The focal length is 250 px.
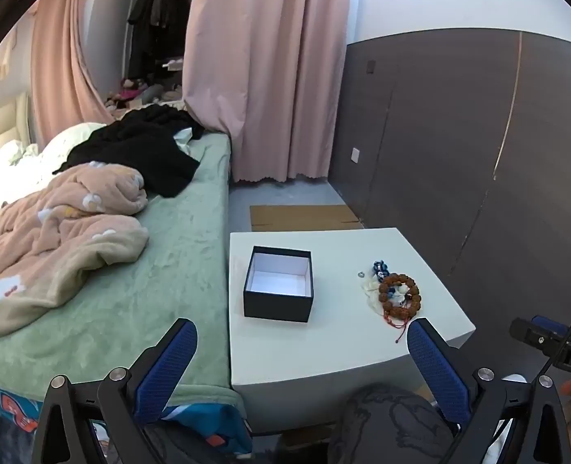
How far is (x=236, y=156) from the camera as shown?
1.60m

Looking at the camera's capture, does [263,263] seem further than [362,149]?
No

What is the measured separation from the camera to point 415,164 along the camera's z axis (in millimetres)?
1000

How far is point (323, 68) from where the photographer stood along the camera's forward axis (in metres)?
1.49

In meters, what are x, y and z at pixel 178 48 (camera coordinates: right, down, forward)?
(-1.020, -1.723, 1.730)

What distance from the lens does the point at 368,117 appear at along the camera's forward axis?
1.36m

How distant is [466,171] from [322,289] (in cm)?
71.5

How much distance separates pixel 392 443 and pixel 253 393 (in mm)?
204

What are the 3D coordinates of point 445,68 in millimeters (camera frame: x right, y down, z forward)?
(626, -677, 702)

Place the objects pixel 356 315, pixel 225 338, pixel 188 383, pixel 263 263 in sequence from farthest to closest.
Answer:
pixel 263 263, pixel 356 315, pixel 225 338, pixel 188 383

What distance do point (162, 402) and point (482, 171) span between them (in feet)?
3.10

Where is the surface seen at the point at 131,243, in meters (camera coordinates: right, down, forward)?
(-0.315, 0.019, 0.444)

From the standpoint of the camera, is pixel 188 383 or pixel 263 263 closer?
pixel 188 383

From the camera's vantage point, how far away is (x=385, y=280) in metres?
0.43

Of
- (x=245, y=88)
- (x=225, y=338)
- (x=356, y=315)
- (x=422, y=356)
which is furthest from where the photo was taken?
(x=245, y=88)

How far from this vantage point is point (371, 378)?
341 mm

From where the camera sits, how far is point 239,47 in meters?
1.24

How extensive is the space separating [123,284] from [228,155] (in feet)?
3.06

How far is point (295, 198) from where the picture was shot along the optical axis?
1768 mm

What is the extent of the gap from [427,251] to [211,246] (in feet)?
2.85

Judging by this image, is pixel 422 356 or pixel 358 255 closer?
pixel 422 356

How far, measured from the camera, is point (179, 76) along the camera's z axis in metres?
2.14

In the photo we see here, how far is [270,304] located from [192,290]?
0.15 m
